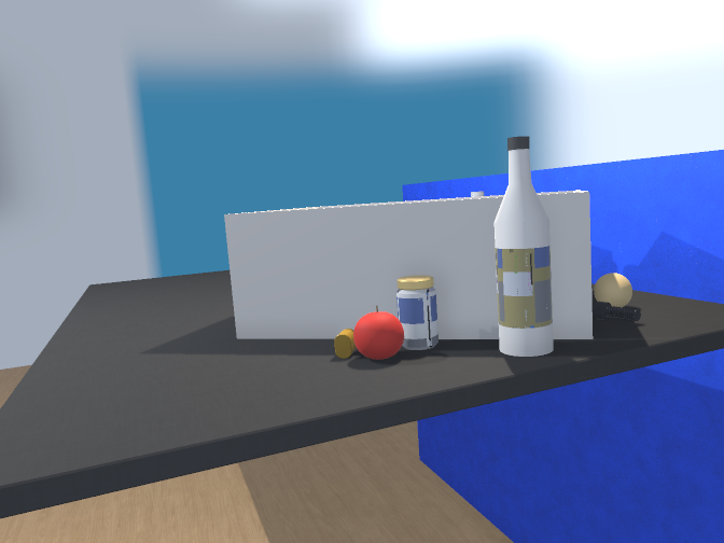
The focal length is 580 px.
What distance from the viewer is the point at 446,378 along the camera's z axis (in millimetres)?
724

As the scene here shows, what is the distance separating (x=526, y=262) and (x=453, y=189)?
1304 millimetres

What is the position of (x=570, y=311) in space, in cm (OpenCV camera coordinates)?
(31.3, 6.1, 85.3)

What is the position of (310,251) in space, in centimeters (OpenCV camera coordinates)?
(-8.5, -3.3, 97.5)

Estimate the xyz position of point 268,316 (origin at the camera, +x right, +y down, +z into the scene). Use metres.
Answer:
(-0.161, 0.078, 1.017)

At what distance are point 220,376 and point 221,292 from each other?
84.6 cm

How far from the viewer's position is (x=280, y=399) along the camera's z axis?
70.1 cm

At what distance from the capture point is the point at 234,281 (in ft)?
3.377

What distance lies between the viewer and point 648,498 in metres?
1.332

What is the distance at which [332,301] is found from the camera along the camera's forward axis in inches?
38.38

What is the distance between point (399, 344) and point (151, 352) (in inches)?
17.27

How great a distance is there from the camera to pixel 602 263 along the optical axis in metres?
1.388

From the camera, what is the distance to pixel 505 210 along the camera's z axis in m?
0.784

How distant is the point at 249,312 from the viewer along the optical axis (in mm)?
1028

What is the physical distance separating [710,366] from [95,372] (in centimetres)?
113.2

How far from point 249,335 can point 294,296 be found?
0.379 ft

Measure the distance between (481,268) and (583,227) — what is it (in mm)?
162

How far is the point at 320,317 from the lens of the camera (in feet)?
3.235
